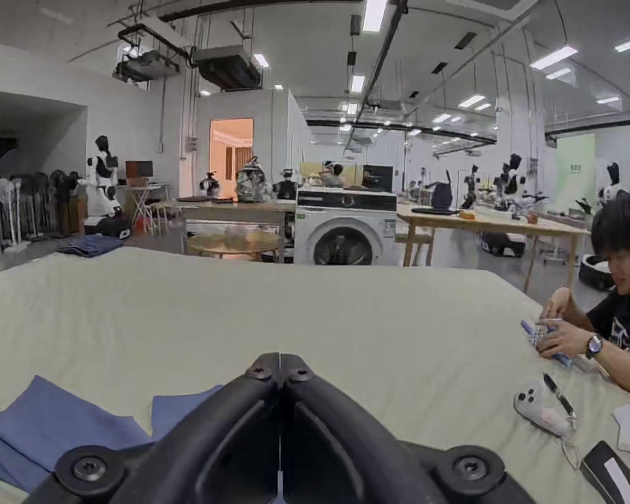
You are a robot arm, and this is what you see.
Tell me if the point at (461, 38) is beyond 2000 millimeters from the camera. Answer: Yes
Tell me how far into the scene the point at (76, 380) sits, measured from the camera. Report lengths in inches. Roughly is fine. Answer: 13 inches
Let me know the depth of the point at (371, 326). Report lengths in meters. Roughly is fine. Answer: 0.68 meters
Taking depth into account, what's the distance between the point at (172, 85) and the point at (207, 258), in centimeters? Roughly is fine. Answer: 627 centimeters
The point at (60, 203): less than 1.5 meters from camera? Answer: No
